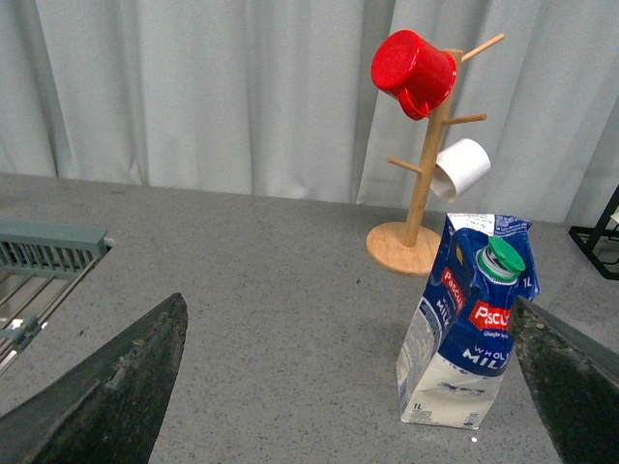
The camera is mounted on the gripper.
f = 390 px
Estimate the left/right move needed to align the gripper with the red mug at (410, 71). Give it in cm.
right by 10 cm
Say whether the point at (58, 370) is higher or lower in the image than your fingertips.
lower
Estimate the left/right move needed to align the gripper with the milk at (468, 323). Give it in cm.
right by 10 cm
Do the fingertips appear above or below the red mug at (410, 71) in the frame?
below
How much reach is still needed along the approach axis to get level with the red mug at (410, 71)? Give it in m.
about 0.35 m
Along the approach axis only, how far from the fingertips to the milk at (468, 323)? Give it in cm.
about 13 cm
